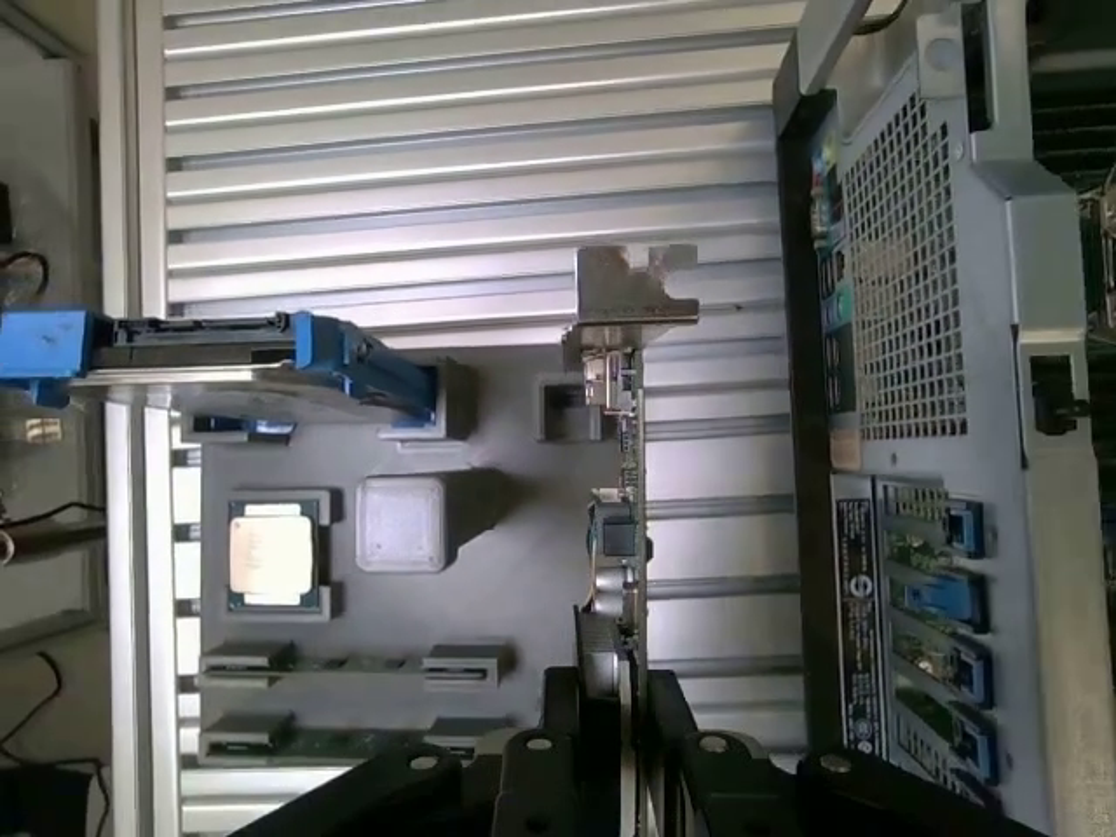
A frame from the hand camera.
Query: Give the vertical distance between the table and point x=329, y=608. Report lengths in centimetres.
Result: 2.2 cm
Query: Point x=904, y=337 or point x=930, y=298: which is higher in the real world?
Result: Point x=930, y=298
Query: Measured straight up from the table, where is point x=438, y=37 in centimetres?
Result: 0.0 cm
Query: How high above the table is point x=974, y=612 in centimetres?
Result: 13.9 cm
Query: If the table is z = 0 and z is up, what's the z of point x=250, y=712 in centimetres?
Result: 1.6 cm
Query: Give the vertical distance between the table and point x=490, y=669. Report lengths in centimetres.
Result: 2.9 cm
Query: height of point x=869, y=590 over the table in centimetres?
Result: 1.9 cm
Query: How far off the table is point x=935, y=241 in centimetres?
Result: 12.6 cm
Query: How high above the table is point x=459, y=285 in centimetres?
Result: 0.0 cm
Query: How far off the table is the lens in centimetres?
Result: 34.1 cm
